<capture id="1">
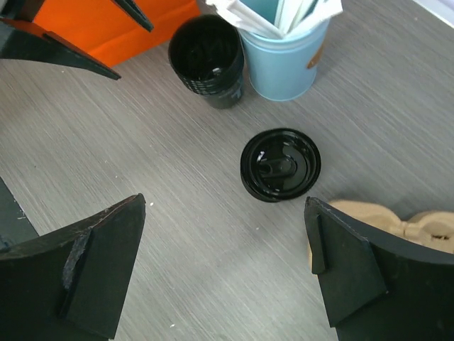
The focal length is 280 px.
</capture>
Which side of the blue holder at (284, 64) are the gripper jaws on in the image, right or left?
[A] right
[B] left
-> [B] left
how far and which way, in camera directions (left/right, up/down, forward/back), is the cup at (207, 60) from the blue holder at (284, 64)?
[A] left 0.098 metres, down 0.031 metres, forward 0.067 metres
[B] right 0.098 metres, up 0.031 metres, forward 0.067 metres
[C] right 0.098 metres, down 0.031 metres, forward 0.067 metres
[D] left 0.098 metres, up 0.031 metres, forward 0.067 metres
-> [D] left 0.098 metres, up 0.031 metres, forward 0.067 metres
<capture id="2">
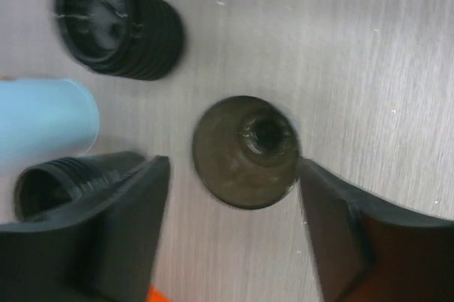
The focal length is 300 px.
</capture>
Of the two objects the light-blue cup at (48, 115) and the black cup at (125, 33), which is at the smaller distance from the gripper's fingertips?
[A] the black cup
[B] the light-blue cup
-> [A] the black cup
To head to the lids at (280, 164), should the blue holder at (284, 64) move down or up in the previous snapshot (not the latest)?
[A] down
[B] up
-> [A] down
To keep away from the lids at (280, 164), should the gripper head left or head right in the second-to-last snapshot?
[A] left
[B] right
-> [A] left
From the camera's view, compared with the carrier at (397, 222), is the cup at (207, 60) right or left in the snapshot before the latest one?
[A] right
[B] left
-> [B] left
